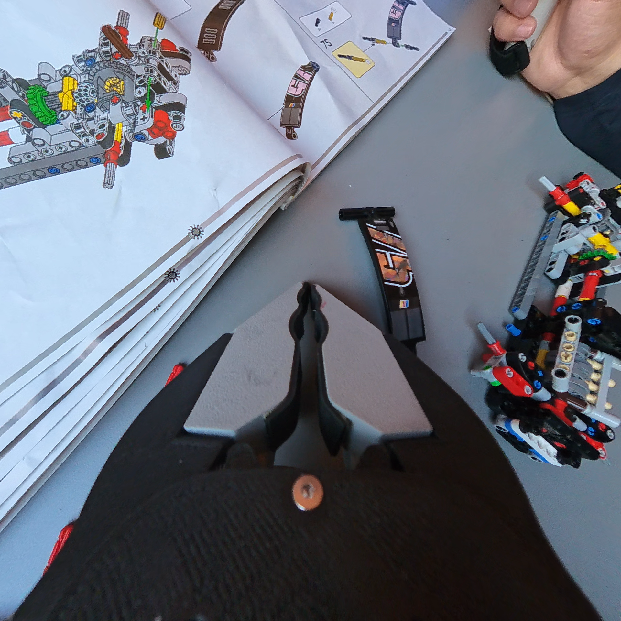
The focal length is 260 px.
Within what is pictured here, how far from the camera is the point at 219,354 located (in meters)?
0.09

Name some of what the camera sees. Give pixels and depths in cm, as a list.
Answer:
- curved black panel [393, 269]: 15.8 cm

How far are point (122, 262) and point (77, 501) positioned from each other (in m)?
0.10

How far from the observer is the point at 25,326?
3.98 inches

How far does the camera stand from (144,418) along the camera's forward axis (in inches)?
2.63

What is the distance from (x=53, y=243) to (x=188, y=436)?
10.2 cm

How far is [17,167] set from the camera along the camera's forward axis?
103 mm

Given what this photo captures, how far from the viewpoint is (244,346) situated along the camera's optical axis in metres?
0.09

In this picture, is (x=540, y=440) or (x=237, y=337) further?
(x=540, y=440)

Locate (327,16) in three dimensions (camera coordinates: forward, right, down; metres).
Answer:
(0.203, 0.013, -0.229)

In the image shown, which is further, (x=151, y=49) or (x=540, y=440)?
(x=540, y=440)

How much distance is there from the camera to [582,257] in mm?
209

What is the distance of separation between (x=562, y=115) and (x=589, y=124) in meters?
0.03

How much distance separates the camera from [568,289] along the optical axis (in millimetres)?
210

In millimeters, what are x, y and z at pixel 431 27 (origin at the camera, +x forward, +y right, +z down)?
(242, 113, -263)

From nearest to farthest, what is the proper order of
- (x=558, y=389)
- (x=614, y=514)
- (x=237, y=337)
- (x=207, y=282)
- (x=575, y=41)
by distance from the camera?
(x=237, y=337) → (x=207, y=282) → (x=558, y=389) → (x=614, y=514) → (x=575, y=41)

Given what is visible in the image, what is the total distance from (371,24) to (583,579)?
17.07 inches

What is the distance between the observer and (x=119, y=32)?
109 mm
